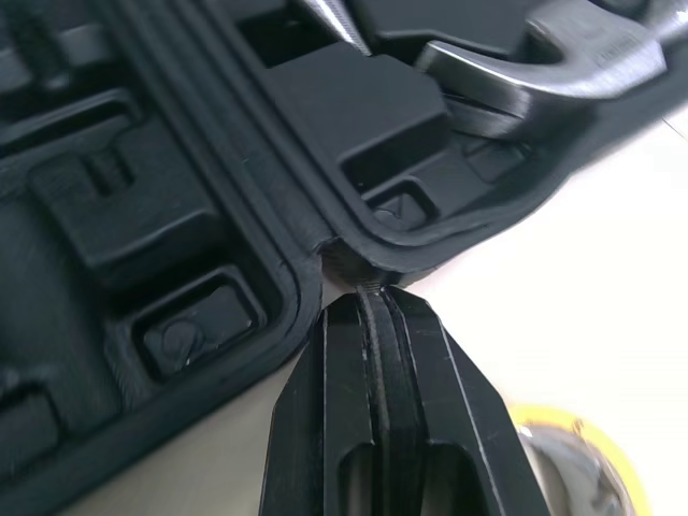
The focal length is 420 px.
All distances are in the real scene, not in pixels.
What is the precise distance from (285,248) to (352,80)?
2.12 inches

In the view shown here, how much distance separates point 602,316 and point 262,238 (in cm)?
10.8

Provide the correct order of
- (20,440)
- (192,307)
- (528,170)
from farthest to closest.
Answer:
1. (528,170)
2. (192,307)
3. (20,440)

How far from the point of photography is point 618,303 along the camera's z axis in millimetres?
134

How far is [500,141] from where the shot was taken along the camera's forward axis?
12.9 cm

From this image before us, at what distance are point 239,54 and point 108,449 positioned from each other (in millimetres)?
100

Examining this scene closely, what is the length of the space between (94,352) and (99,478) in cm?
2.5

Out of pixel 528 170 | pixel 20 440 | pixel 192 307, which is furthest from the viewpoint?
pixel 528 170

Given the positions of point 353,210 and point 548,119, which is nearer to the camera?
point 353,210

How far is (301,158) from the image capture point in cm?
10.4

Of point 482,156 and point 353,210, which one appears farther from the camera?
point 482,156

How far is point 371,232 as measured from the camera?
9.5 centimetres

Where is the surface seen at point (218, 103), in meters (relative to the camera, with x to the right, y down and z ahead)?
(-0.033, -0.040, 0.108)

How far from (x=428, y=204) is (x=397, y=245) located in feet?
0.077

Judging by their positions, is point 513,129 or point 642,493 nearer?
point 642,493

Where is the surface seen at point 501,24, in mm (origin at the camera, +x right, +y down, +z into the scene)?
(49, -74, 132)

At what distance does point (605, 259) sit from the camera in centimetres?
13.9

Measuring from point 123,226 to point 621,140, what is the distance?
0.142 metres

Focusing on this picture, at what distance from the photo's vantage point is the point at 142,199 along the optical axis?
99 millimetres

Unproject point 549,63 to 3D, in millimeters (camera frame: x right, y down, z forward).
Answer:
(62, -60, 127)

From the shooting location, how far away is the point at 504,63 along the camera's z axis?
12.0 cm

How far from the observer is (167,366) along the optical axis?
94mm

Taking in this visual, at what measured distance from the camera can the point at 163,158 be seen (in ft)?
0.334
